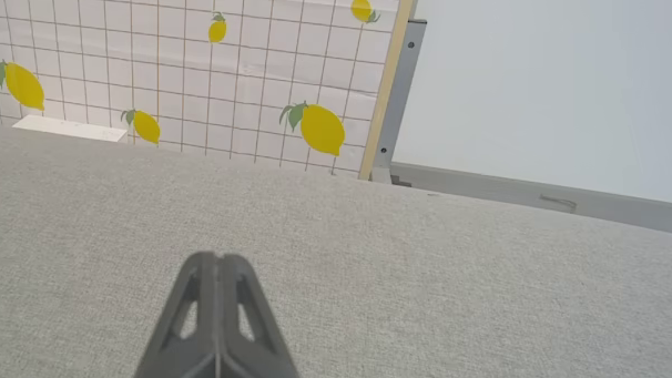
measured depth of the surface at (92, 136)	968 mm
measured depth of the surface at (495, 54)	1100 mm
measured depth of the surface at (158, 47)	933 mm
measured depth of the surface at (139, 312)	303 mm
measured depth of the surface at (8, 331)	268 mm
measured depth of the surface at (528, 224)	504 mm
